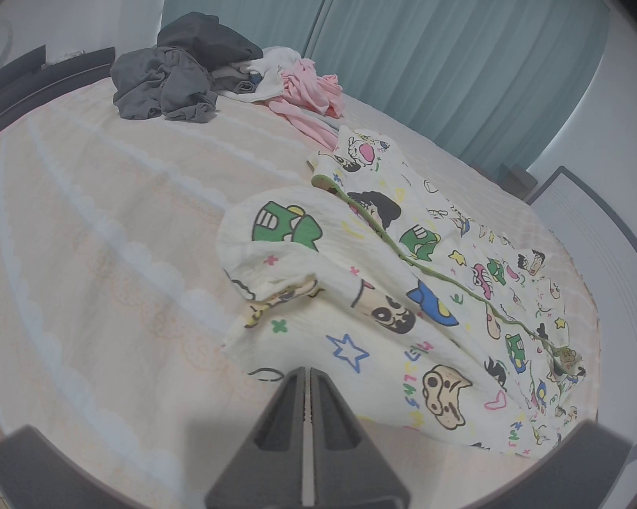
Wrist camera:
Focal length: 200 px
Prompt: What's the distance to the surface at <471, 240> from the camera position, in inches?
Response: It's about 10.3 inches away.

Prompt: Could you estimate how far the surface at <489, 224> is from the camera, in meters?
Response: Roughly 0.407 meters from the viewpoint.

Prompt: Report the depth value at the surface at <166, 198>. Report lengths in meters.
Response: I'd say 0.132 meters.

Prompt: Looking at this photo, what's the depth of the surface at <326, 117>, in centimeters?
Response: Looks like 37.6 centimeters.

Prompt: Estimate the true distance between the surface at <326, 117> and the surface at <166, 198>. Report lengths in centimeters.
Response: My estimate is 36.9 centimeters.

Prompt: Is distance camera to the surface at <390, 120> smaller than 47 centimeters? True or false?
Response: false

